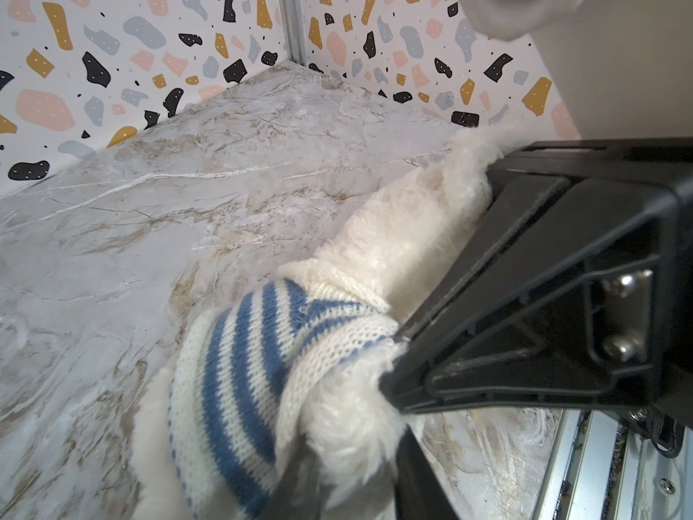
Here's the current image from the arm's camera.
distance camera to the blue-and-white striped shirt at <234, 369>	0.102 m
depth reading for pixel <633, 248>	0.068 m
the furry paw at <351, 428> depth value	0.078 m
farther one between pixel <393, 302> and pixel <122, 46>	Pixel <122, 46>
